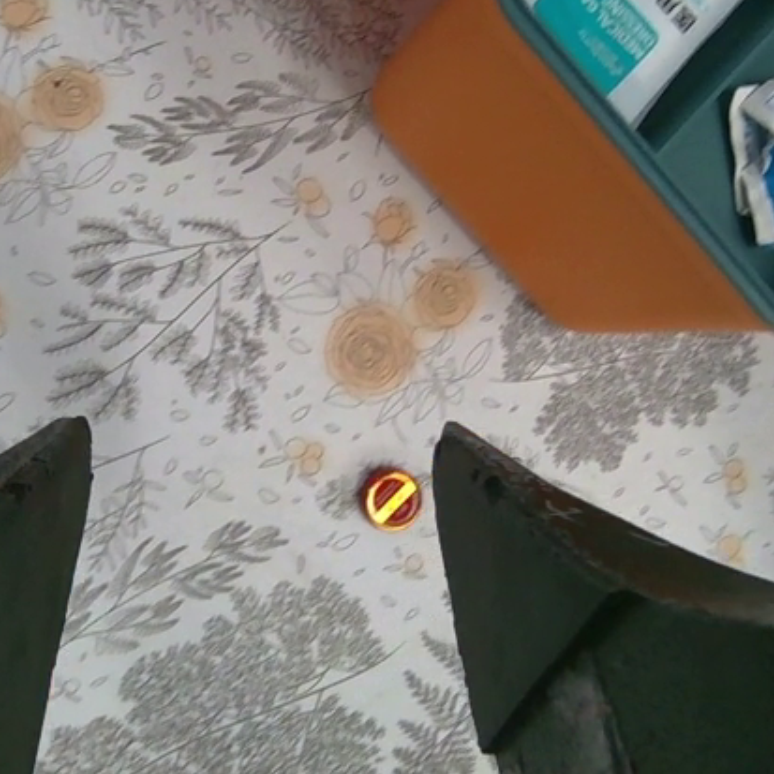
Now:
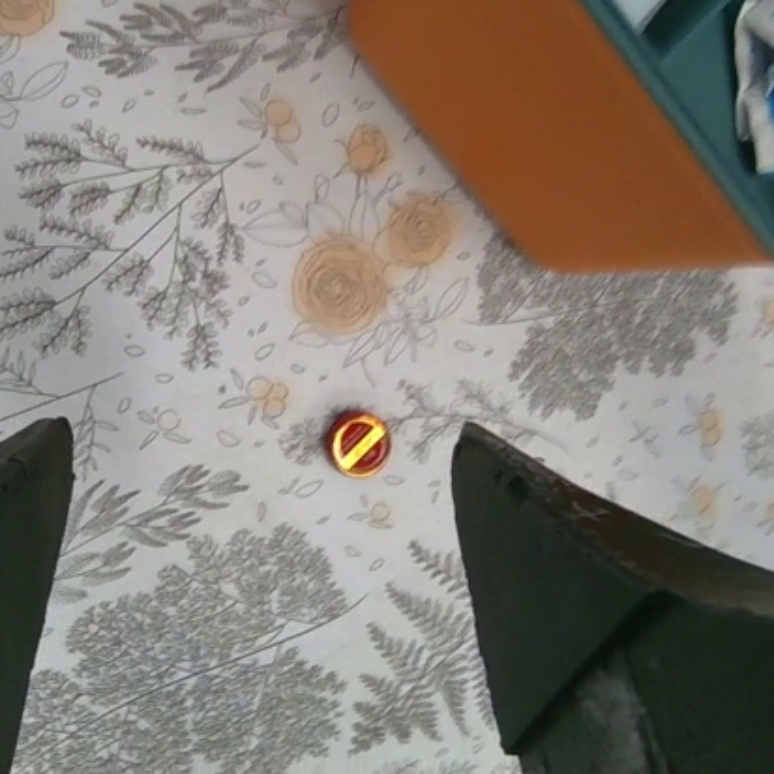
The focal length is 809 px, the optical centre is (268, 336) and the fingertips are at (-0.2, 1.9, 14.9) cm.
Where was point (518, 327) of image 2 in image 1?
[542, 383]
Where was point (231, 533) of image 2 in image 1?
[272, 585]
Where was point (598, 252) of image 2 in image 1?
[614, 312]
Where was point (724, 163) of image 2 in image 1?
[720, 242]
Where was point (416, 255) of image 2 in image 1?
[443, 318]
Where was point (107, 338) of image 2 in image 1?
[155, 404]
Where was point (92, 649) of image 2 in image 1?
[143, 697]
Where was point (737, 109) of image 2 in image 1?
[735, 186]
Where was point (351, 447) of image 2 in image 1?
[384, 502]
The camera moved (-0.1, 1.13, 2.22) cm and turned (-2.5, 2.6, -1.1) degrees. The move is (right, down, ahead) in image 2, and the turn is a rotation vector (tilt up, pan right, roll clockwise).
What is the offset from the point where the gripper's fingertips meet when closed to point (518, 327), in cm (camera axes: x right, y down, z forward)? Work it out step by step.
In image 1: (542, 383)
Lens distortion: small
With the camera's turn undone = (542, 383) rotated by (2.5, -2.6, 1.1) degrees = (501, 352)
Parallax in y = 352 − 327 = 25 px
Pixels from centre = 352 − 336 = 16 px
Depth = (focal length × move down − pixels from centre × move ahead) ÷ parallax = (809 × 1.13 − 16 × 2.22) ÷ 25 = (914.17 − 35.52) ÷ 25 = 878.65 ÷ 25 = 35.1 cm
Right of the camera = (x − centre x) × depth ÷ focal length = (518 − 268) × 35.1 ÷ 809 = 10.8 cm
Down from the camera = (y − centre y) × depth ÷ focal length = (327 − 336) × 35.1 ÷ 809 = -0.4 cm
Offset = (right, down, depth) − fingertips = (10.8, -0.4, 35.1) − (-0.2, 1.9, 14.9) = (11.0, -2.3, 20.2) cm
Between the fingers? no
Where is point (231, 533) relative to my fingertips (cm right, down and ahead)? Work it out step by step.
In image 1: (272, 585)
Lens distortion: small
With the camera's turn undone = (272, 585) rotated by (2.5, -2.6, 1.1) degrees = (231, 547)
Parallax in y = 547 − 533 = 14 px
Pixels from centre = 547 − 336 = 211 px
Depth = (focal length × move down − pixels from centre × move ahead) ÷ parallax = (809 × 1.13 − 211 × 2.22) ÷ 14 = (914.17 − 468.42) ÷ 14 = 445.75 ÷ 14 = 31.8 cm
Right of the camera = (x − centre x) × depth ÷ focal length = (231 − 268) × 31.8 ÷ 809 = -1.5 cm
Down from the camera = (y − centre y) × depth ÷ focal length = (533 − 336) × 31.8 ÷ 809 = 7.7 cm
Offset = (right, down, depth) − fingertips = (-1.5, 7.7, 31.8) − (-0.2, 1.9, 14.9) = (-1.3, 5.8, 16.9) cm
Between the fingers? no
